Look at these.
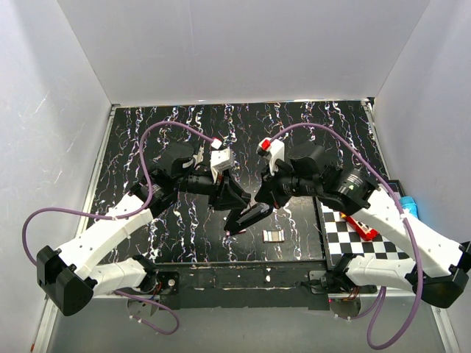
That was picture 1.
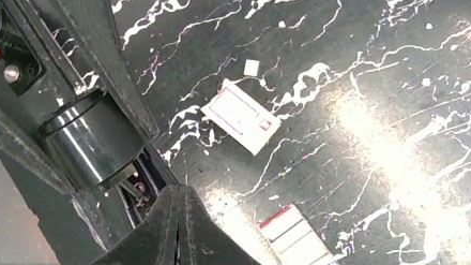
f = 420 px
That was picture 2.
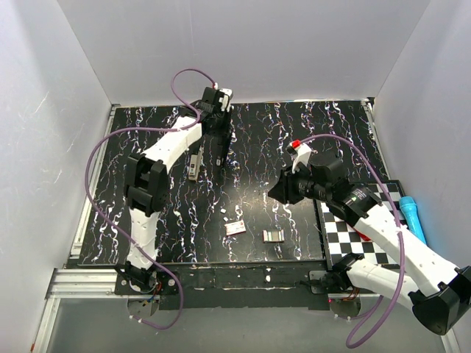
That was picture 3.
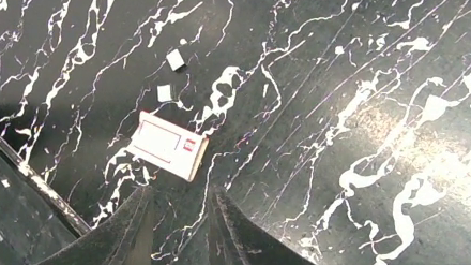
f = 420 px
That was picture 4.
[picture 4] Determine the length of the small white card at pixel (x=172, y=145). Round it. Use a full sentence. The estimated length of the small white card at pixel (x=172, y=145) is 7cm.
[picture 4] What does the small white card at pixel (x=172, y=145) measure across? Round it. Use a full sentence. Side to side, the width of the small white card at pixel (x=172, y=145) is about 4cm.
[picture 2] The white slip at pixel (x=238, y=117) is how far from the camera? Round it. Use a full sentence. The image puts the white slip at pixel (x=238, y=117) at a depth of 40cm.
